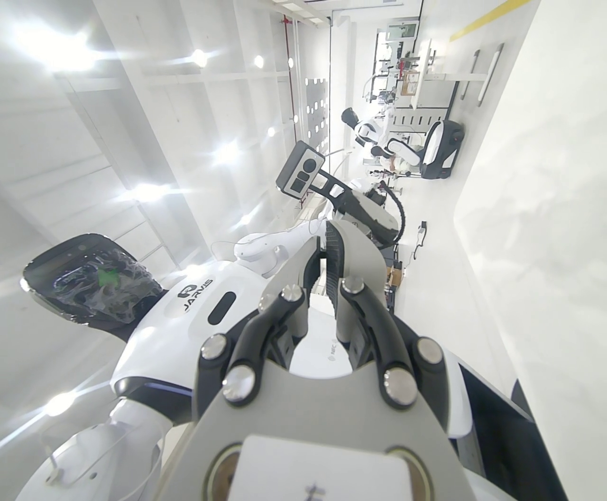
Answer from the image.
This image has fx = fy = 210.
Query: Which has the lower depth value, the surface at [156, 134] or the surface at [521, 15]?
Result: surface at [521, 15]
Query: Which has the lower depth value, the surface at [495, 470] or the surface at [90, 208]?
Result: surface at [495, 470]
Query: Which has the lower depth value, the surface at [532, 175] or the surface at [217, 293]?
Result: surface at [532, 175]
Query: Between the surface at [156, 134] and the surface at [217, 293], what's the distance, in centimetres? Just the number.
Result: 443
